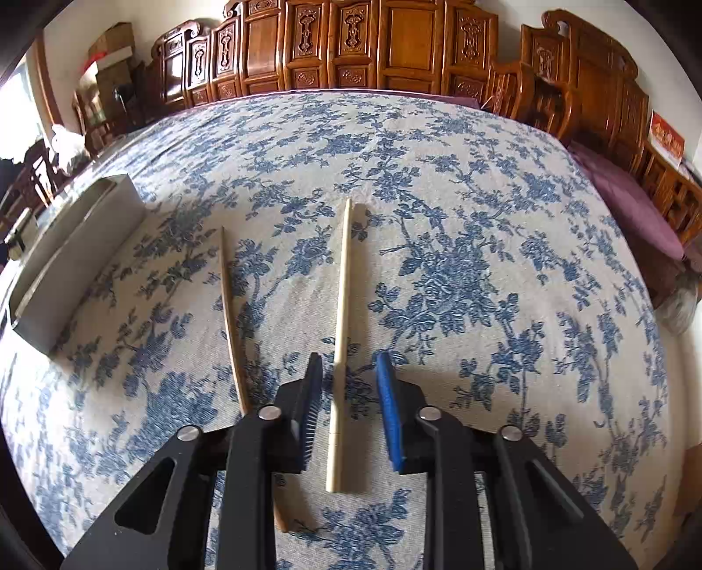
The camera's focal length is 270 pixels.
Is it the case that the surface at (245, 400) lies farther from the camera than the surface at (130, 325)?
No
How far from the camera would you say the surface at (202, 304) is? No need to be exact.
16 centimeters
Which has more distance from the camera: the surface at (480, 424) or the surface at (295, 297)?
The surface at (295, 297)
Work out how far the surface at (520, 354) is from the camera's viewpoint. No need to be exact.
13 centimeters
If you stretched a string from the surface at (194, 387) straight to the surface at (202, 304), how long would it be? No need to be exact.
6 centimeters
